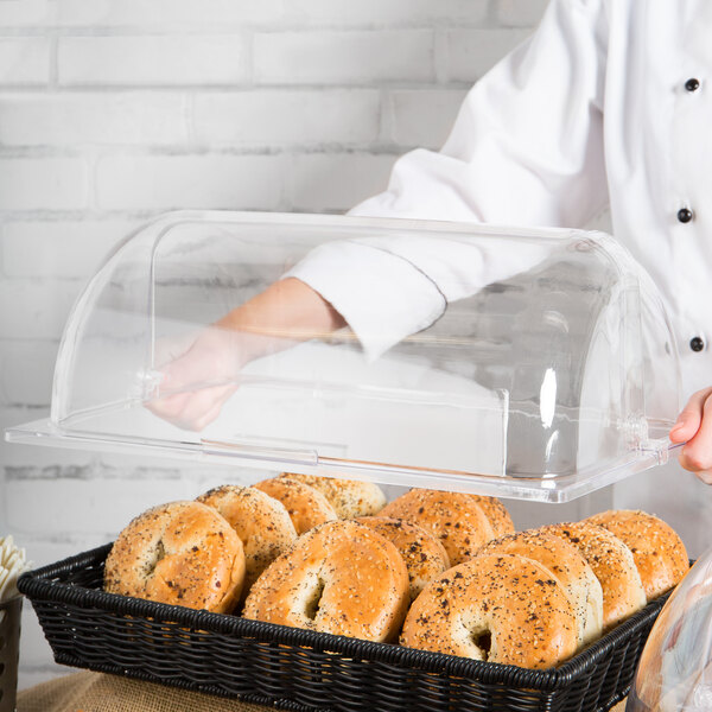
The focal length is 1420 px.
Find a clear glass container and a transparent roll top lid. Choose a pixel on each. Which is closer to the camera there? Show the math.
Clear glass container: pixel (679, 650), depth ~ 80.0 cm
Transparent roll top lid: pixel (377, 382), depth ~ 110.9 cm
Comparison: 80.0 < 110.9
Answer: clear glass container
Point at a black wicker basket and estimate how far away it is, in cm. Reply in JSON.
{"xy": [307, 654], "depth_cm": 97.1}
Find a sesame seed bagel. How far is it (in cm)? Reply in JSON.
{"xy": [495, 614], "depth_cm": 96.3}
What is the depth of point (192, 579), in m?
1.046
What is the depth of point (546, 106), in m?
1.531
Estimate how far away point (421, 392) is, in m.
1.097
